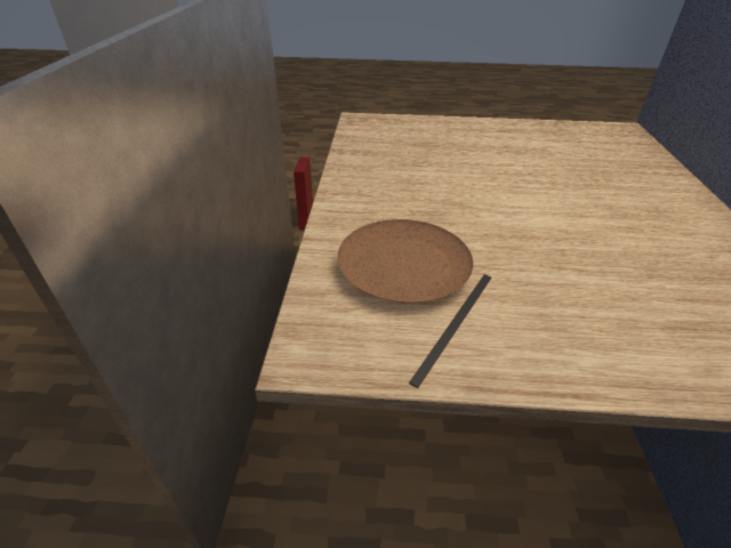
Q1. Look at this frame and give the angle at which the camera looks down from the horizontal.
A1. roughly 40°

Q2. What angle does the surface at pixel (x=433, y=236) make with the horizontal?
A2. roughly 29°

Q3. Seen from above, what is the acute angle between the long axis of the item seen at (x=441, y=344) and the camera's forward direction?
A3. roughly 32°

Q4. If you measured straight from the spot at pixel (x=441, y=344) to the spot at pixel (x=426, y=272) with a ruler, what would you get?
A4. roughly 179mm

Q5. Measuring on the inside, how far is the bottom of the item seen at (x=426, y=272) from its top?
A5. roughly 23mm

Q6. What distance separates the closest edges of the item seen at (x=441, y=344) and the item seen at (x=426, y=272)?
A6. roughly 23mm

